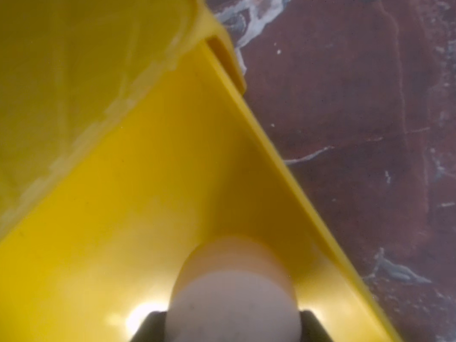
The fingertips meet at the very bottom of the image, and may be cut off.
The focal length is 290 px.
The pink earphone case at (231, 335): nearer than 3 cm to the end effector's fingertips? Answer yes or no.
Yes

